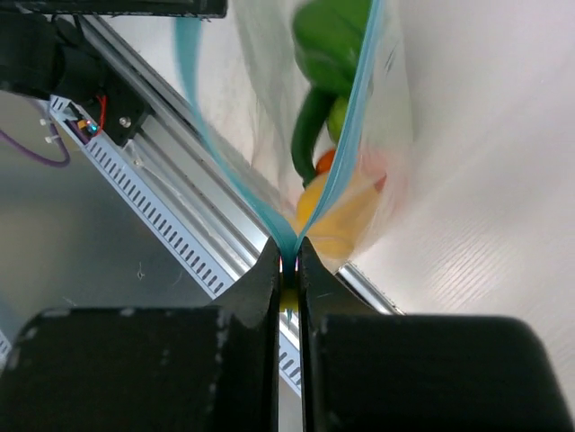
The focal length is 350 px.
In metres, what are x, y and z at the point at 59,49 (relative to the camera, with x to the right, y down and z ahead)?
(-0.259, -0.189, 0.388)

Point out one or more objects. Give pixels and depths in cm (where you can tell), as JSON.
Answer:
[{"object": "chili", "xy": [310, 135], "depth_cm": 31.3}, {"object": "green round fruit", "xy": [338, 118]}, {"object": "yellow fruit", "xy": [328, 220]}, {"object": "orange fruit", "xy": [325, 162]}]

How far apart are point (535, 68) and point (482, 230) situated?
0.523 feet

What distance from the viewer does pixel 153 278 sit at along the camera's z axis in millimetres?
469

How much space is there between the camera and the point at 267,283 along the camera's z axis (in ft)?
0.353

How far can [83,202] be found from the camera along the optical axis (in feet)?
1.651

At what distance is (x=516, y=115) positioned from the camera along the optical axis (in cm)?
33.4

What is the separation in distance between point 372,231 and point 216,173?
0.203 meters

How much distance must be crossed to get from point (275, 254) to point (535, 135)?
1.045ft

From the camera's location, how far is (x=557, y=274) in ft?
1.081

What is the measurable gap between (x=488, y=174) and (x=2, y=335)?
385 millimetres

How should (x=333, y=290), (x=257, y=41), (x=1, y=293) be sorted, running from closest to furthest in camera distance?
(x=333, y=290) < (x=257, y=41) < (x=1, y=293)

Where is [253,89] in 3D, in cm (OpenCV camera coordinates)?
(-4.4, -15.1, 41.1)

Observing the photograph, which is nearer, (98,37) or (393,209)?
(393,209)

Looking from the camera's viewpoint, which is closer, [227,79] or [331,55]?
[331,55]

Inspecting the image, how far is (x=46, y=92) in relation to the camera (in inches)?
15.02

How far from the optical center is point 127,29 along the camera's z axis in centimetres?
47.1

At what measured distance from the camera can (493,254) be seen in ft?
1.134
